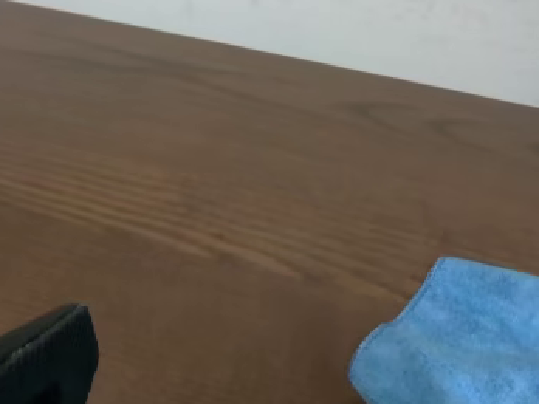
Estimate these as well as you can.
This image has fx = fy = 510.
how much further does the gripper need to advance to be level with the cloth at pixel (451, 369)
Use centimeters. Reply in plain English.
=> Measured along the approach axis, the fingertips are short of the cloth at pixel (451, 369) by 11.9 cm.
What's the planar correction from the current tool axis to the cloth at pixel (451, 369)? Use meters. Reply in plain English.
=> To line the gripper up with the cloth at pixel (451, 369) in its own frame, it should move 0.069 m right and 0.147 m down.
